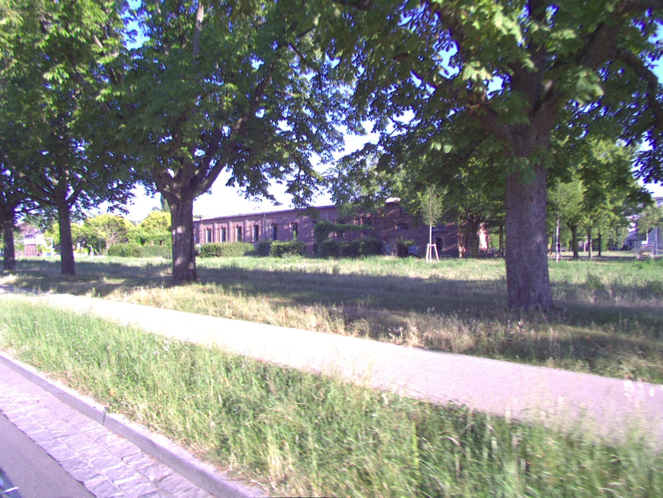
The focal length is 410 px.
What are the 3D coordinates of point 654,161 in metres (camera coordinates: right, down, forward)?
(6.57, -1.73, 8.90)

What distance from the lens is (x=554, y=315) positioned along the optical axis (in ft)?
20.4

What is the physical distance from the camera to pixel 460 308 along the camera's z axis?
22.7 ft

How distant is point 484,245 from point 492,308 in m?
50.3

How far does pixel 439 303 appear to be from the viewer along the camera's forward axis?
7.48 m

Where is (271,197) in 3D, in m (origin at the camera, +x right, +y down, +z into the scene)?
(-2.67, -2.21, 18.16)

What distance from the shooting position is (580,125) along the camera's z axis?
6541mm

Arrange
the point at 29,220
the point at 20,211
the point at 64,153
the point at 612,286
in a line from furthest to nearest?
the point at 29,220 → the point at 20,211 → the point at 64,153 → the point at 612,286

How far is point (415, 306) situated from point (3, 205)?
95.2 ft

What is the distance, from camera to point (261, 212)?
6505 cm

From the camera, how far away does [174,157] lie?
1164cm

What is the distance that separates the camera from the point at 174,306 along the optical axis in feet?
29.8

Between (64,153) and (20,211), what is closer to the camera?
(64,153)

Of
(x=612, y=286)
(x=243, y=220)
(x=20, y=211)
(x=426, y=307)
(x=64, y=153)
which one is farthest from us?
(x=243, y=220)

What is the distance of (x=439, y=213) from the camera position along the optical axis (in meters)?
28.2

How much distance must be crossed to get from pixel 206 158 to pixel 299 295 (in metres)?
6.86

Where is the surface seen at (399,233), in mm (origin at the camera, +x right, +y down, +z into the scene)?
(8183, -1876, 50943)

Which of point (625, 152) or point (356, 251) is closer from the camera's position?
point (625, 152)

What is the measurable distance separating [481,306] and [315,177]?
31.1 ft

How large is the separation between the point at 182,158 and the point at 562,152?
10.1 metres

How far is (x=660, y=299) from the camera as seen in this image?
805cm

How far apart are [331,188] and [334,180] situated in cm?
85
